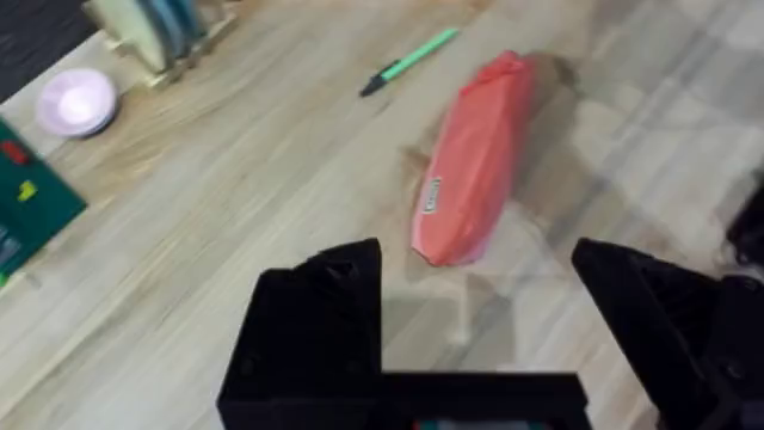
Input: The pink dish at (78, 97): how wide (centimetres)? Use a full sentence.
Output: The span of the pink dish at (78, 97) from edge to edge is 8.5cm.
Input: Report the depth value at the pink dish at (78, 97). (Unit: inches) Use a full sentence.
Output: Looking through the camera, the pink dish at (78, 97) is about 19.0in away.
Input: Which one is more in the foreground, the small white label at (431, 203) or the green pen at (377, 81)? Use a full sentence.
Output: Between the small white label at (431, 203) and the green pen at (377, 81), the one closer to the camera is the small white label.
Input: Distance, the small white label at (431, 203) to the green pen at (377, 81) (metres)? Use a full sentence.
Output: distance from the small white label at (431, 203) to the green pen at (377, 81) is roughly 0.170m
